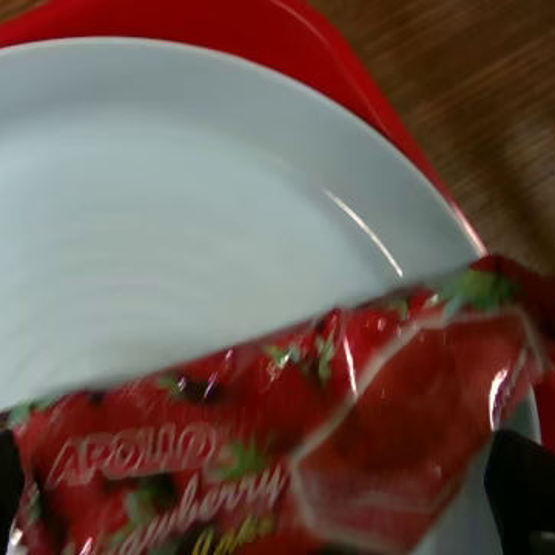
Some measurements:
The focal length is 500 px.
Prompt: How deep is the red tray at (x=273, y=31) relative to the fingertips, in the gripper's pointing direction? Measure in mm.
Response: 83

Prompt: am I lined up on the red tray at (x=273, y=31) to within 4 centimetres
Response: No.

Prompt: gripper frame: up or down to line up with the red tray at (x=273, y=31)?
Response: up

